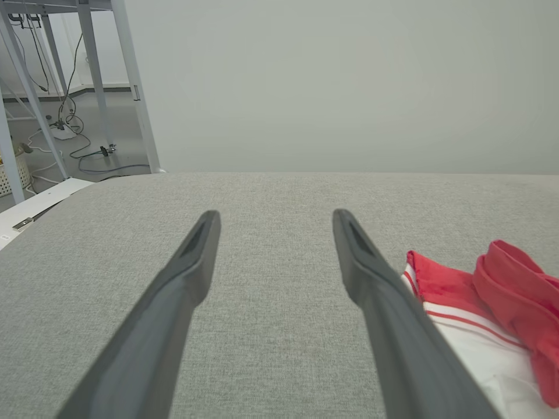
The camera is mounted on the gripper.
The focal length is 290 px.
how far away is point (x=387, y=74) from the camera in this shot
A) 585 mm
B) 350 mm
A) 585 mm
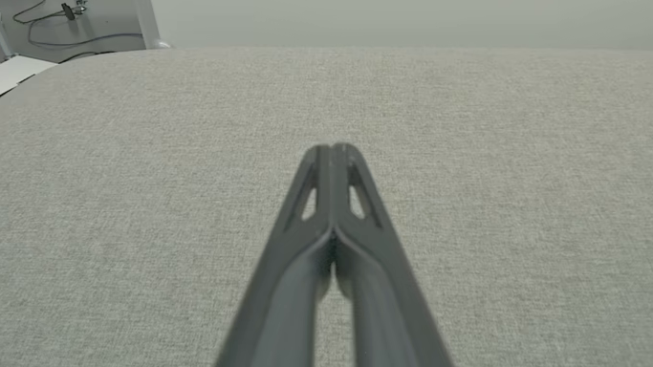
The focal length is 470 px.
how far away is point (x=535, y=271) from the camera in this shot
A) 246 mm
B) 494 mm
A) 246 mm
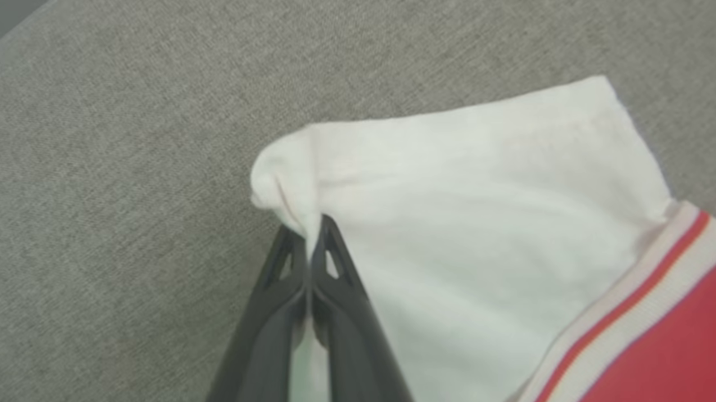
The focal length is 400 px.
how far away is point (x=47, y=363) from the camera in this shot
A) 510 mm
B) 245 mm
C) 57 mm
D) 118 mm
D) 118 mm
